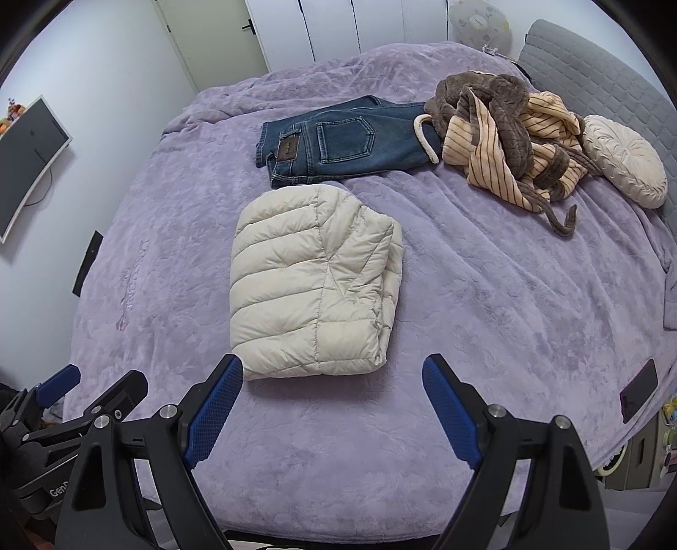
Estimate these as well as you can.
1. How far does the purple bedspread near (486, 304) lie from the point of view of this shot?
Roughly 323 millimeters.
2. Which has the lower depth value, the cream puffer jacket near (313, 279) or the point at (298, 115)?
The cream puffer jacket near (313, 279).
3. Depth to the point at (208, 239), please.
Roughly 450 millimeters.
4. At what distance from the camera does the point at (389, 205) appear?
Roughly 430 millimeters.
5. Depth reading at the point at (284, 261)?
Roughly 353 millimeters.
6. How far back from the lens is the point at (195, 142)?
Roughly 705 millimeters.
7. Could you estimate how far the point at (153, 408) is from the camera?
Roughly 307 millimeters.
